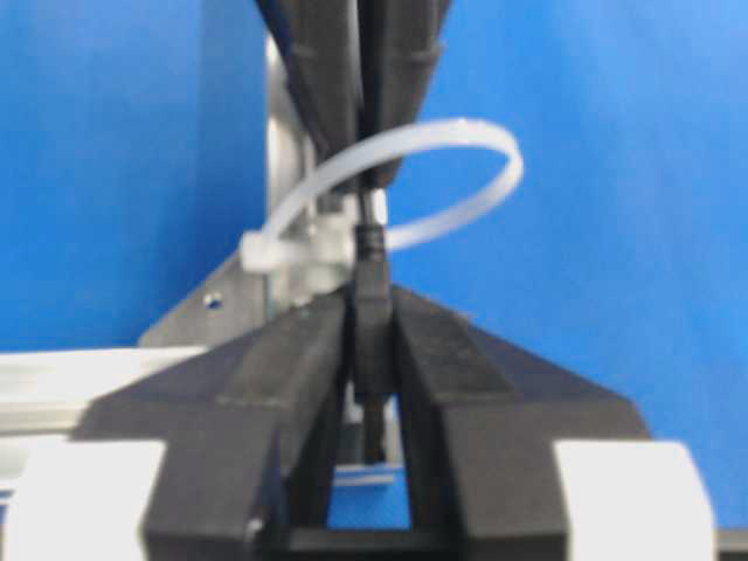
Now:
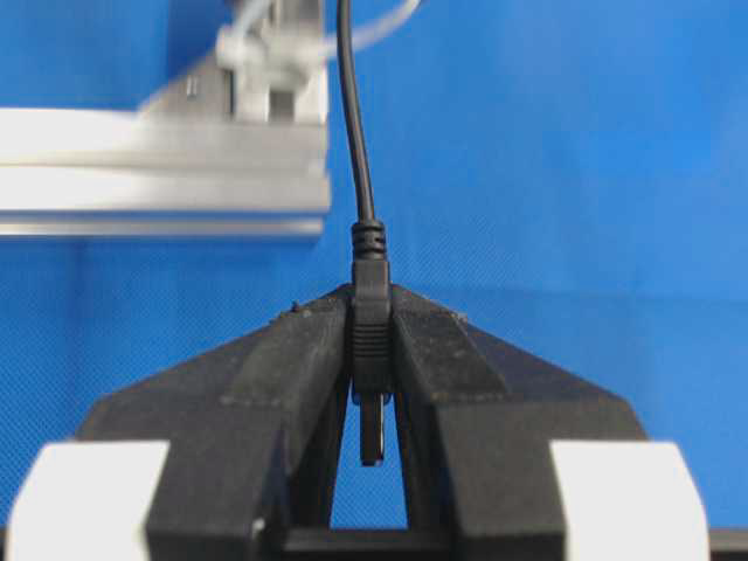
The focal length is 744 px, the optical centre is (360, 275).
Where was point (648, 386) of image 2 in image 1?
out of view
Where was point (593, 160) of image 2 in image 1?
out of view
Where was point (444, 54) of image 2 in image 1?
[549, 206]
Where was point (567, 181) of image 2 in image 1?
[731, 374]
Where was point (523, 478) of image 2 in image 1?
on the gripper
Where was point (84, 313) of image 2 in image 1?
out of view
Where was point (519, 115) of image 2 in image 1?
[656, 282]
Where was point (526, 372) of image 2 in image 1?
on the gripper
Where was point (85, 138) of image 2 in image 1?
[67, 383]
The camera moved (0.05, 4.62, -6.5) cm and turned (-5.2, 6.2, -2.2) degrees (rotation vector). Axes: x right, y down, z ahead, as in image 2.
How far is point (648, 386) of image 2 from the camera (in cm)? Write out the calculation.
Match in image 1: out of view, so can't triangulate
Depth ≈ 25.6 cm
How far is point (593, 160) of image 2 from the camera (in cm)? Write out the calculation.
Match in image 1: out of view, so can't triangulate
Depth ≈ 28.2 cm
